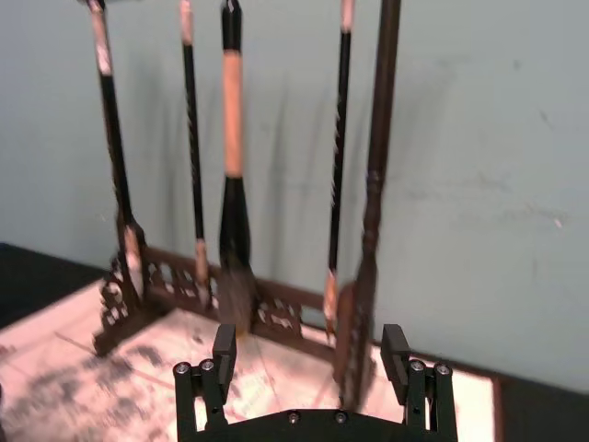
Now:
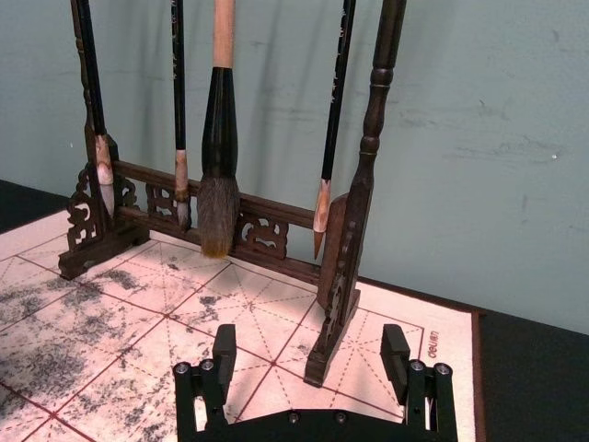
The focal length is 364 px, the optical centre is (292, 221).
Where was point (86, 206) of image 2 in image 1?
[117, 288]
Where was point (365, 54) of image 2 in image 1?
[366, 136]
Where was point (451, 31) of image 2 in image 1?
[444, 113]
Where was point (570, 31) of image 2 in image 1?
[556, 110]
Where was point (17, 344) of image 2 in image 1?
[57, 432]
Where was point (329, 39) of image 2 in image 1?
[331, 123]
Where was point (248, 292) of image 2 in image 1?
[269, 368]
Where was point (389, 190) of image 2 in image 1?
[400, 257]
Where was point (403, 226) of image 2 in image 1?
[417, 290]
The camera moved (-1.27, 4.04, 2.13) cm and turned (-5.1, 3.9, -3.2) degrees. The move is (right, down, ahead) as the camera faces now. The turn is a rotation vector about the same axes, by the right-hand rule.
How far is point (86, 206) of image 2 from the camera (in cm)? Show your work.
Match in image 1: (117, 288)
Lens distortion: small
With the camera's turn undone = (117, 288) rotated by (5.1, -3.9, 3.2) degrees = (85, 246)
Parallax in y = 246 - 206 = 40 px
Pixels from centre = 246 - 221 = 25 px
Depth = (focal length * move down - pixels from centre * move ahead) / parallax = (364 * 4.04 - 25 * 2.13) / 40 = (1470.56 - 53.25) / 40 = 1417.31 / 40 = 35.4 cm
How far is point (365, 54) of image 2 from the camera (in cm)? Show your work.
Match in image 1: (366, 136)
Lens distortion: small
With the camera's turn undone = (366, 136) rotated by (5.1, -3.9, 3.2) degrees = (348, 106)
Parallax in y = 106 - 54 = 52 px
Pixels from centre = 106 - 221 = -115 px
Depth = (focal length * move down - pixels from centre * move ahead) / parallax = (364 * 4.04 - (-115) * 2.13) / 52 = (1470.56 - (-244.95)) / 52 = 1715.51 / 52 = 33.0 cm
